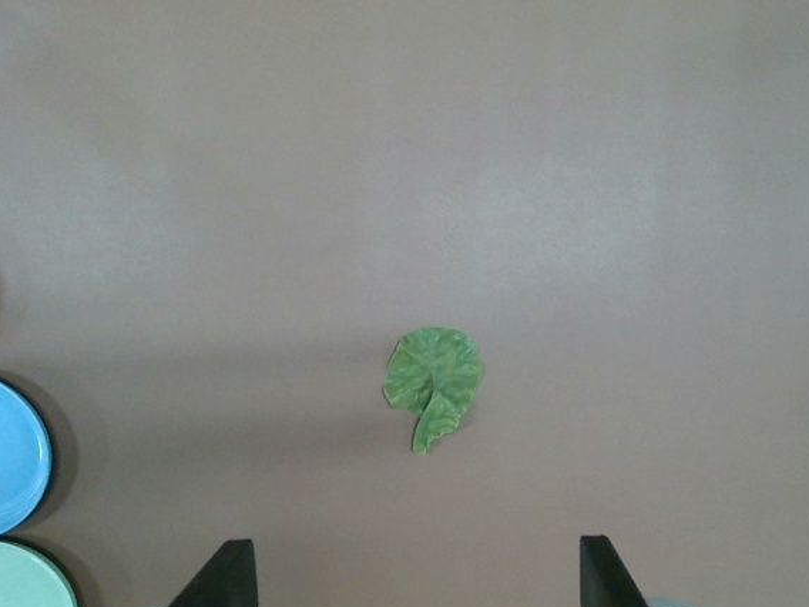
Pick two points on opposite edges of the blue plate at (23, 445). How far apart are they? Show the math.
Actual size ≈ 14.0 cm
Opposite edges: (24, 399), (24, 520)
Size in pixels = 520 − 399 = 121 px
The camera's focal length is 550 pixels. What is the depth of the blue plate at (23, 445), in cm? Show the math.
Distance = focal length × actual size / size in pixels = 550 × 14.0 / 121 = 63.6 cm
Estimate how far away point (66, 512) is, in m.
0.65
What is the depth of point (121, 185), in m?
0.61
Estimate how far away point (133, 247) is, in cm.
61.9
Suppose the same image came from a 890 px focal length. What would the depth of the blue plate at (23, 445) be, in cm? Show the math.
Distance = focal length × actual size / size in pixels = 890 × 14.0 / 121 = 103.0 cm
